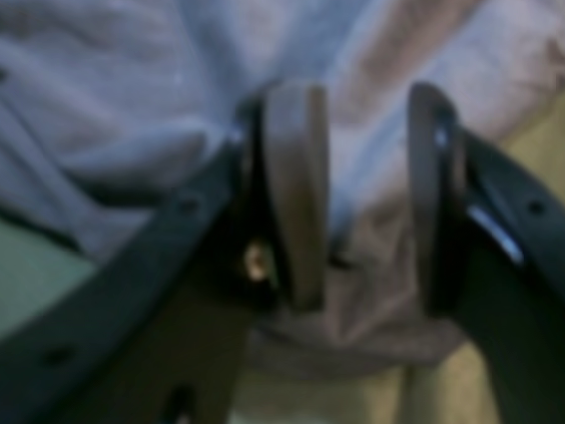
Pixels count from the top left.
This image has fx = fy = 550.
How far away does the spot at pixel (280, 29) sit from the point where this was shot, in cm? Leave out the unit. 23.1
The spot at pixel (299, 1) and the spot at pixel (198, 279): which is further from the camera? spot at pixel (299, 1)
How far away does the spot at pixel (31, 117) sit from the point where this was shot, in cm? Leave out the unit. 24.4
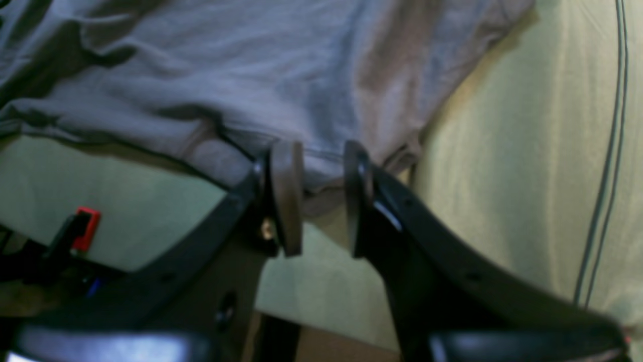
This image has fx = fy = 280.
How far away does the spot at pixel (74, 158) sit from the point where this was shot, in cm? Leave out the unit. 23.9
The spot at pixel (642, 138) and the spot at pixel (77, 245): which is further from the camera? spot at pixel (77, 245)
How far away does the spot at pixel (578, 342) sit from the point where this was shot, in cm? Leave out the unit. 4.0
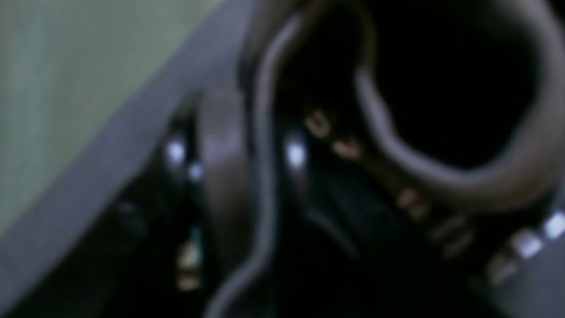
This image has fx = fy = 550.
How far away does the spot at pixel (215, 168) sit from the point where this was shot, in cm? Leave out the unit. 9.4
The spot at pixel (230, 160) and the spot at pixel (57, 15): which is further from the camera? spot at pixel (57, 15)
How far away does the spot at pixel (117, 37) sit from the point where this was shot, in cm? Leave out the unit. 18.9
